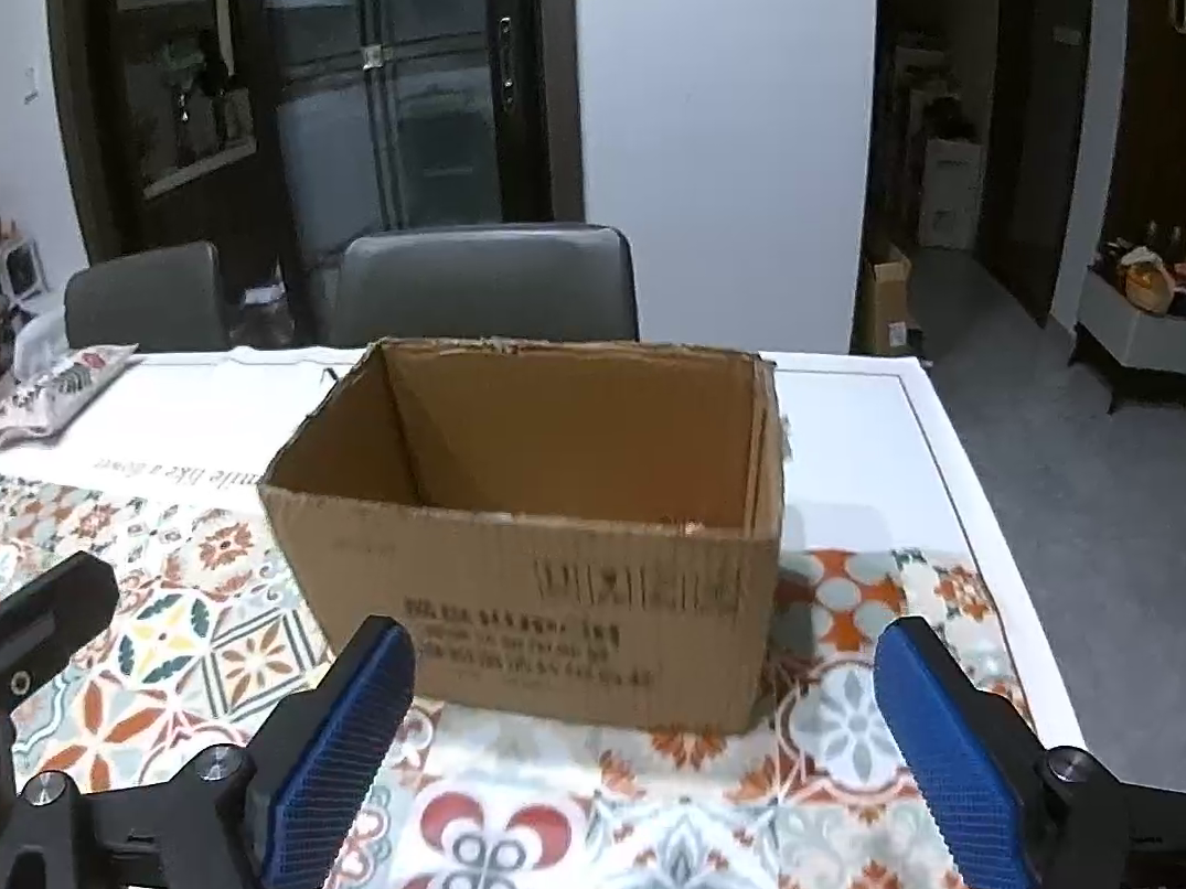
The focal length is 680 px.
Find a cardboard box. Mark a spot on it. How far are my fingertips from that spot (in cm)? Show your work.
Where the fingertips would meet: at (650, 619), depth ≈ 12.9 cm
Cardboard box: at (552, 471), depth ≈ 41.8 cm
Ahead = object depth - fingertip depth = 41.8 - 12.9 = 28.9 cm
Right of the fingertips ≈ -5.8 cm
Down from the fingertips ≈ -1.2 cm
Total distance = √(ahead² + right² + down²) = √(28.9² + (-5.8)² + (-1.2)²) = 29.5 cm
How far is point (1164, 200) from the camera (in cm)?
178.9
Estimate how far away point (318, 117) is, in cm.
138.8
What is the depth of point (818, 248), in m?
1.381
